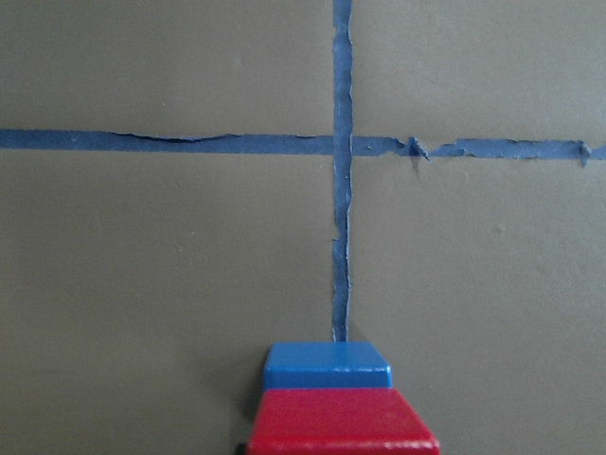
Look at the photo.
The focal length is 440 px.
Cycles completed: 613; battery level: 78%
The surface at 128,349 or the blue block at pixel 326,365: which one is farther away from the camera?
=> the surface at 128,349
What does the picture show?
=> It shows a red and a blue block-like object over a grey-brown surface with a cross of worn blue tape.
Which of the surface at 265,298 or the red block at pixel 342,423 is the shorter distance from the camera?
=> the red block at pixel 342,423
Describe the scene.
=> A plain grey-brown surface is marked with strips of blue tape that cross each other, and the tape is torn and peeling in places. At the bottom of the view are a red block-like object and a blue one just beyond it.
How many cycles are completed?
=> 613 cycles have been completed.
